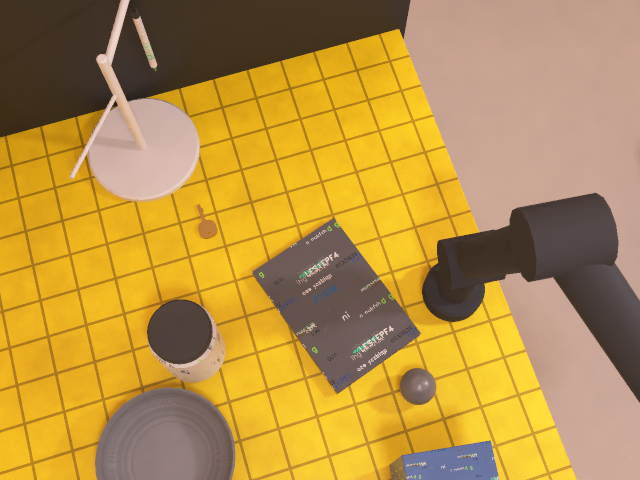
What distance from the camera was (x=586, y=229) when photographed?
63.3 cm

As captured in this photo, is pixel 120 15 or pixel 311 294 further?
pixel 311 294

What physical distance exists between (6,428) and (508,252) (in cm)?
68.7

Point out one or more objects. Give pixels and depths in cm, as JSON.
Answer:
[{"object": "pen", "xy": [143, 38], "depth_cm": 105.6}, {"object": "jar", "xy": [186, 340], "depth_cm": 96.3}]

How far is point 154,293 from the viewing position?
111.7 centimetres

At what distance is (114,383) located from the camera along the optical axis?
3.541ft

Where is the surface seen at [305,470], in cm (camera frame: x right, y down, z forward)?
(-1.8, 28.7, 104.5)

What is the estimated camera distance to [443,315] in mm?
1082

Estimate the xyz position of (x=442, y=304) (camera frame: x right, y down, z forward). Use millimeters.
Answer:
(157, 83, 1077)

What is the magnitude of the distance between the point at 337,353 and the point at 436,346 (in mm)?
131

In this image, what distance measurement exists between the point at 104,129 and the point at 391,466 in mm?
602

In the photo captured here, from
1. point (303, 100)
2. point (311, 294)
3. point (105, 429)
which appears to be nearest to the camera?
point (105, 429)

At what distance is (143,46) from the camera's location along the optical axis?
3.529 feet

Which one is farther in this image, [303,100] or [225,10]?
[303,100]

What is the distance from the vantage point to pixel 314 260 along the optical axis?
111.8 cm

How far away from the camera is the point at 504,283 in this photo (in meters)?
2.05

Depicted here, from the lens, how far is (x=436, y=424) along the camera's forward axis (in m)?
1.06

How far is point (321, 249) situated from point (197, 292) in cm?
17.5
